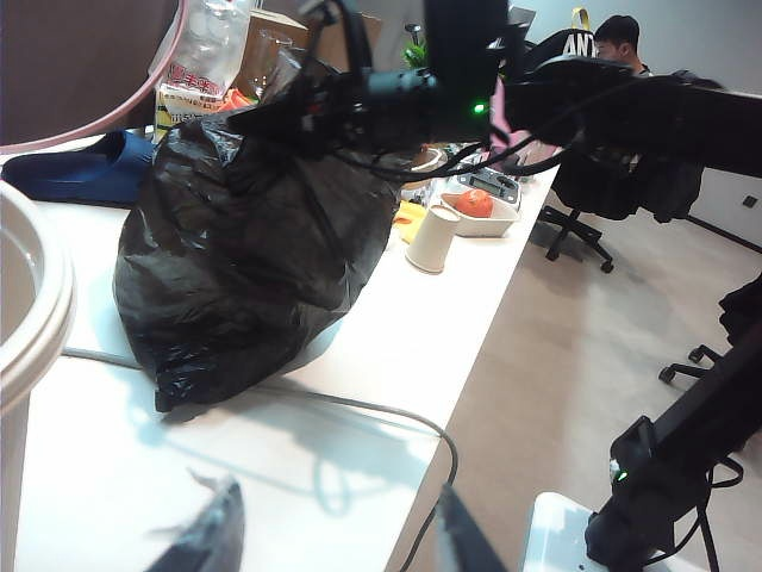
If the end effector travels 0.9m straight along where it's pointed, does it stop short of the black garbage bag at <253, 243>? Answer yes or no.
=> no
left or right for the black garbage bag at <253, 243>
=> left
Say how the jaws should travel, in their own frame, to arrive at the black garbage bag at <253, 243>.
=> left by 0.119m, down by 0.122m, forward by 0.379m
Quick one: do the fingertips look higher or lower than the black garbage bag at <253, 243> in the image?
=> lower
